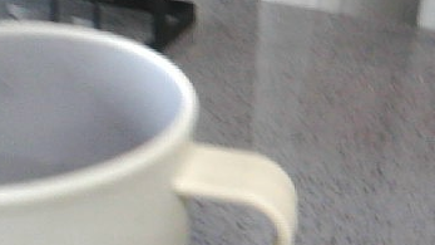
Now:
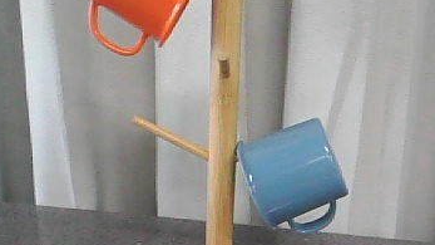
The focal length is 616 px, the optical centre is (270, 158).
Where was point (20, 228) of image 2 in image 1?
[256, 19]
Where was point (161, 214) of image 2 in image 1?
[426, 24]
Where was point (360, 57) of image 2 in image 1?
out of view
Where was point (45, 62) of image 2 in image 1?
out of view
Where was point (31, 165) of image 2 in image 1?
out of view
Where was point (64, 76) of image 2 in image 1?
out of view
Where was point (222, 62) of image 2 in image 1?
out of view
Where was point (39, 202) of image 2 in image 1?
out of view
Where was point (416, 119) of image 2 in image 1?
out of view
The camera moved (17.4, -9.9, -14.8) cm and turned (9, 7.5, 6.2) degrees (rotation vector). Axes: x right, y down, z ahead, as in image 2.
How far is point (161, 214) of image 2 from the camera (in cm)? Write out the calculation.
Match in image 1: (426, 24)
Lens distortion: small
Without the rotation = (426, 24) rotated by (-9, -7.5, -6.2) degrees = (330, 114)
Parallax in x = 330 − 161 = 169 px
Pixels from centre = 330 − 270 = 60 px
Depth = (focal length × move right − pixels from centre × move ahead) ÷ parallax = (616 × 17.4 − 60 × (-14.8)) ÷ 169 = (10718.4 − (-888)) ÷ 169 = 11606.4 ÷ 169 = 68.7 cm
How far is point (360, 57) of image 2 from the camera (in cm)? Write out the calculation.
Match in image 1: out of view, so can't triangulate
Estimated depth ≈ 58.1 cm
